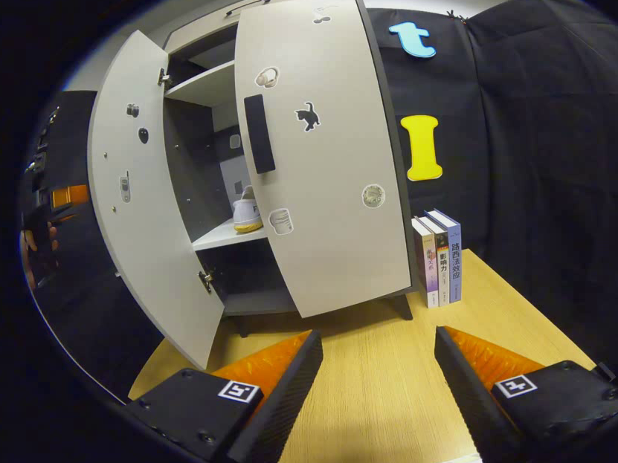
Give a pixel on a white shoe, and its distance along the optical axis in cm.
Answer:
(248, 213), 49.2 cm

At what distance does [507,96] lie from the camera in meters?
0.523

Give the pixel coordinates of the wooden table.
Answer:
(378, 400)

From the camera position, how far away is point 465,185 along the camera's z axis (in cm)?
80.4

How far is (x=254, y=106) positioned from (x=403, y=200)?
1.063ft

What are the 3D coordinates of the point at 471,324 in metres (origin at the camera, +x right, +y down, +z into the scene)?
(0.352, 0.251, 0.408)

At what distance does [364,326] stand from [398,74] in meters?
0.995

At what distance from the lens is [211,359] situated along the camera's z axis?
21.03 inches

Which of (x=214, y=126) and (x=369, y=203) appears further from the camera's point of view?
(x=214, y=126)

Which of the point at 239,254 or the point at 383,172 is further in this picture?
the point at 239,254

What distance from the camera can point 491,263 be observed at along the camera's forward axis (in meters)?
0.888

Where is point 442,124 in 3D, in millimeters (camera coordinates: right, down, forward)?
(494, -486, 729)

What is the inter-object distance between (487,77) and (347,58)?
803 millimetres

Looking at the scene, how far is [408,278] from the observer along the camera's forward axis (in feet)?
1.506

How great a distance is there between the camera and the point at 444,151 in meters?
0.767

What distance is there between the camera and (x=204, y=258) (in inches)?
22.20

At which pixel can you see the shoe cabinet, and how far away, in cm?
(319,177), 38.9 cm

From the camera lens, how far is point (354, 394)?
0.353 m

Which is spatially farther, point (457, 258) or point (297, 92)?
point (457, 258)

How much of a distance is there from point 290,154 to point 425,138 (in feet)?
2.138
